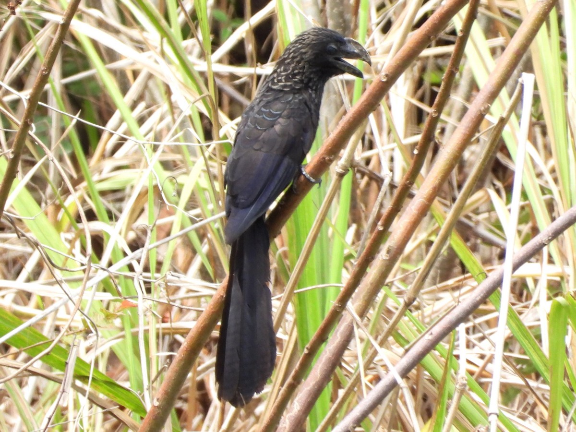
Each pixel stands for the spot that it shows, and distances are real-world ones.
what is distance between the spot at <304, 137> and the spot at <276, 168>
Tell me briefly. Roughly 52 mm.
Is the spot at <436, 177> in excess of 900 mm from the lens? No
For the log: distance between the spot at <436, 177> and the black bird at <259, 189>? Tell me briefly. Around 185 mm, point to point.
Looking at this photo, what's the depth of the black bird? Answer in a sentence. The depth is 766 mm.
What is the depth value of the spot at <304, 137>? Answer in a sentence. It's 829 mm away.
Checking: how far is the spot at <283, 151> from my camera right now? Tell me briefly. About 808 mm.
Where along the depth axis is the spot at <276, 168>, counting from the camera? Answer in a sentence. I'd estimate 792 mm.
